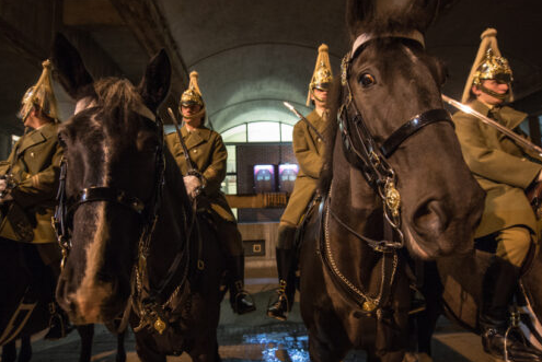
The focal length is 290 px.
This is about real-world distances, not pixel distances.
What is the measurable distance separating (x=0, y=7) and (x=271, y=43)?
23.5 feet

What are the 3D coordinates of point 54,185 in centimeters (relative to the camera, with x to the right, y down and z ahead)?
(-204, 5, 275)

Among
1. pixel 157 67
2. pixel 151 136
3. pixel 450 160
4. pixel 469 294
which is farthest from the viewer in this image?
pixel 469 294

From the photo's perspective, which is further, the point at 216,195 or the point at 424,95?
the point at 216,195

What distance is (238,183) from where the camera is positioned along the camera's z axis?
13.9 metres

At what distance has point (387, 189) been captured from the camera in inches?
47.7

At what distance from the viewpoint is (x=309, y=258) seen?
2240 millimetres

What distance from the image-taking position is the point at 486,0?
6834mm

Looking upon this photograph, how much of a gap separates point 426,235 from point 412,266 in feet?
4.42

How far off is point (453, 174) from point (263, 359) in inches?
149

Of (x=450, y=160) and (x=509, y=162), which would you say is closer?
(x=450, y=160)

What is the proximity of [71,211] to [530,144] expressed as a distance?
3.18 meters

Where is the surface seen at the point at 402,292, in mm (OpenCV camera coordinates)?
(879, 751, 1950)

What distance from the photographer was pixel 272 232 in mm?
8667

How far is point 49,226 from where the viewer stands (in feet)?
8.91

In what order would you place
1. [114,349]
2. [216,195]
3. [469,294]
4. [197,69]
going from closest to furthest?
[469,294] → [216,195] → [114,349] → [197,69]

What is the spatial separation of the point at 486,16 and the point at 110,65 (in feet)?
32.6

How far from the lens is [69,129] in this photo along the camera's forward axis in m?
1.26

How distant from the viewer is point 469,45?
8.37 m

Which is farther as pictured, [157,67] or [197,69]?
[197,69]

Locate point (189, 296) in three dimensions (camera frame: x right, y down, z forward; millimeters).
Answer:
(-587, 842, 2082)

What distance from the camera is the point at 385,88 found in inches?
50.6

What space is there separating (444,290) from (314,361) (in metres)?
1.38
